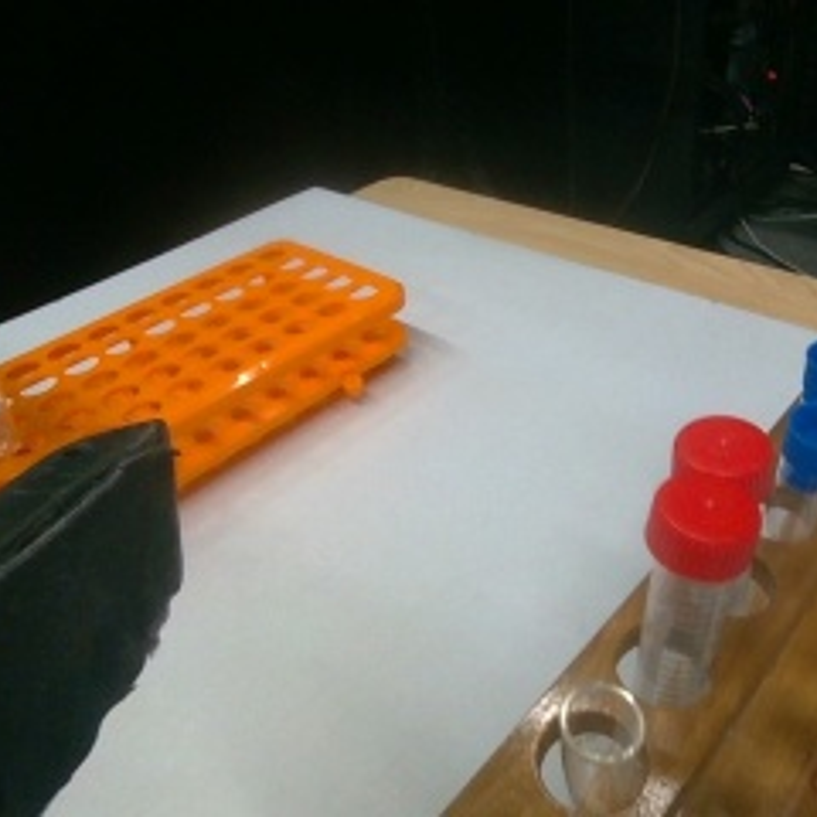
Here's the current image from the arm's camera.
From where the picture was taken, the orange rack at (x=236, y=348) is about 37 cm away.
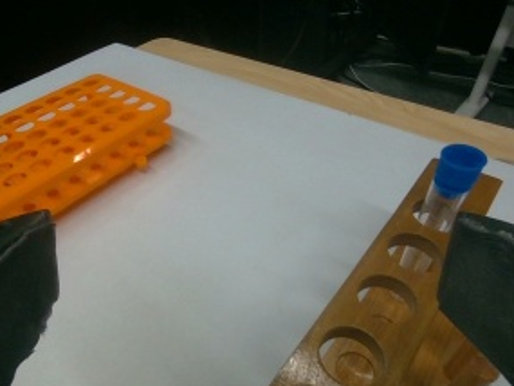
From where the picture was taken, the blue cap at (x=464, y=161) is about 15 cm away.
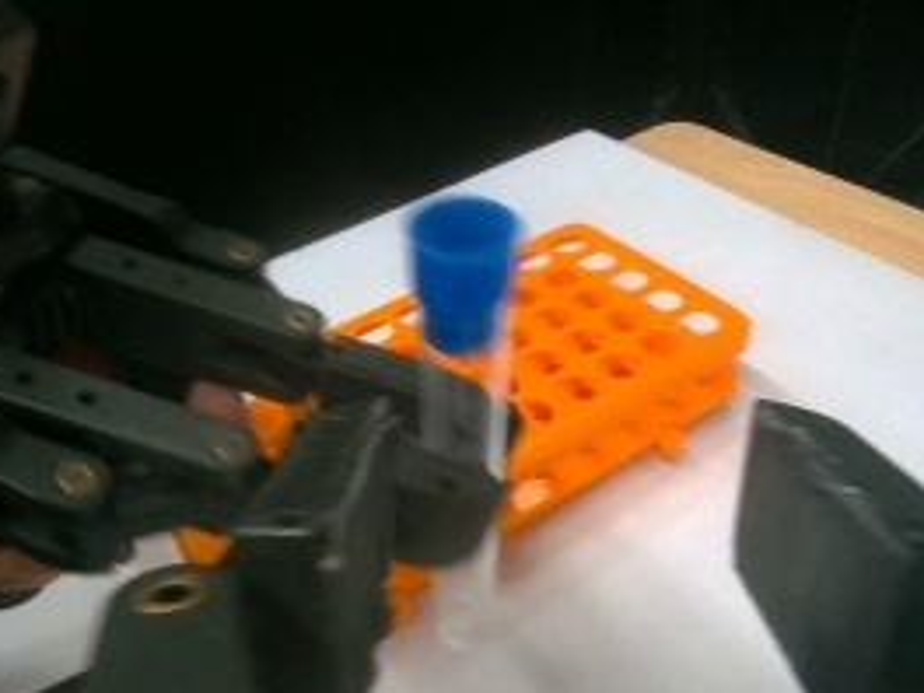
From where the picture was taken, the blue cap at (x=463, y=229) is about 11 cm away.
